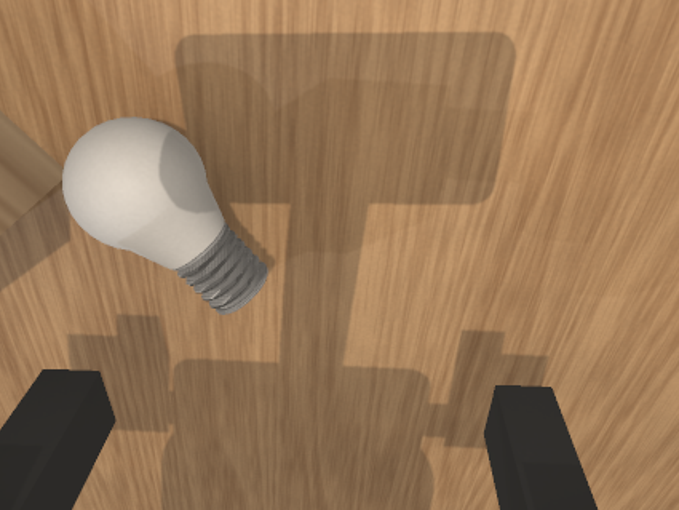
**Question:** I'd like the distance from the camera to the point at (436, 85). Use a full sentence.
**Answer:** In this image, the depth of the point at (436, 85) is roughly 0.092 m.

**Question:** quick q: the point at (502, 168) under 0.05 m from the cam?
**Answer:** No.

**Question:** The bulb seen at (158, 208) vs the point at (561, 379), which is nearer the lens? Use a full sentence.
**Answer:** Of the two, the bulb seen at (158, 208) and the point at (561, 379), the one nearest the camera is the bulb seen at (158, 208).

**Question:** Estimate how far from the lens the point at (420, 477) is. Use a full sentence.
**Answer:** From the lens, the point at (420, 477) is about 0.165 m away.

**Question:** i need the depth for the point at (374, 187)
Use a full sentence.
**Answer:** The camera is separated from the point at (374, 187) by 0.105 m.

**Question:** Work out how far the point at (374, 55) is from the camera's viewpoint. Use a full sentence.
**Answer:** Measured from the camera, the point at (374, 55) is 0.090 m away.

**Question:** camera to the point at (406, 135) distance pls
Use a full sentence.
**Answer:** The distance between the lens and the point at (406, 135) is 0.098 m.

